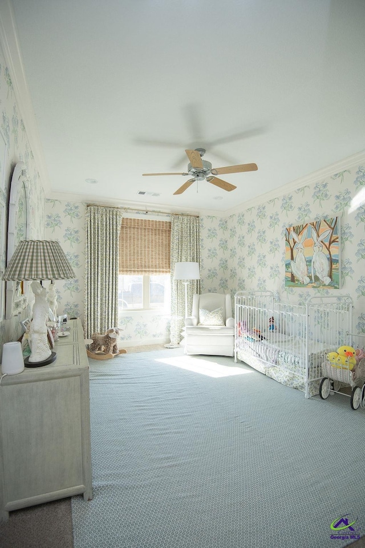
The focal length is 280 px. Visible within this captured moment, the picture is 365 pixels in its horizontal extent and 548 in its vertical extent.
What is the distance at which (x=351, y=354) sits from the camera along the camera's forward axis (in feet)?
8.89

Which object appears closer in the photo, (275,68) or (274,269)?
(275,68)

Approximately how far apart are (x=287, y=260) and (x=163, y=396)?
100 inches

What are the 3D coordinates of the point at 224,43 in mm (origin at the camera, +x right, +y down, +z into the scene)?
(245, -1347, 1630)

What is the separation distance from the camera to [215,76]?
1.89 metres

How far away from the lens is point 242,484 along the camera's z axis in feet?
5.52

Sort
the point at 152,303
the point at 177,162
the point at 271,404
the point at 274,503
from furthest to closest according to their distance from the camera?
1. the point at 152,303
2. the point at 177,162
3. the point at 271,404
4. the point at 274,503

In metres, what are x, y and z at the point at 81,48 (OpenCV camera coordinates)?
(-0.61, -1.35, 1.67)

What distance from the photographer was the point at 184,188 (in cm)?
324

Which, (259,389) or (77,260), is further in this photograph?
(77,260)

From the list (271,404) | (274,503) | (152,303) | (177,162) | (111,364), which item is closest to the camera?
(274,503)

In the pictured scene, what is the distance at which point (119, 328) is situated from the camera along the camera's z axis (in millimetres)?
4691

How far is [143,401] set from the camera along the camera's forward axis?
9.25ft

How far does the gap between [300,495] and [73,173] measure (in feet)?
12.8

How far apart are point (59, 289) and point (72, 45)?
3570mm

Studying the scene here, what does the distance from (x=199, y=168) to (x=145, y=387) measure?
2.41 meters

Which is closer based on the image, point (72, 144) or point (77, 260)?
point (72, 144)

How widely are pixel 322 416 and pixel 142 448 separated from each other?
1616 millimetres

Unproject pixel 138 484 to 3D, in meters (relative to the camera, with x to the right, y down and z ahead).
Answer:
(-0.27, 1.28, 1.70)

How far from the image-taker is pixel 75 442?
5.07 feet

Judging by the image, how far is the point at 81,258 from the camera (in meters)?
4.67

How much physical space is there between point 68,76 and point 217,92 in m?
1.04

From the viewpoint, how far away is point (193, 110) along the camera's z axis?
2.25 m
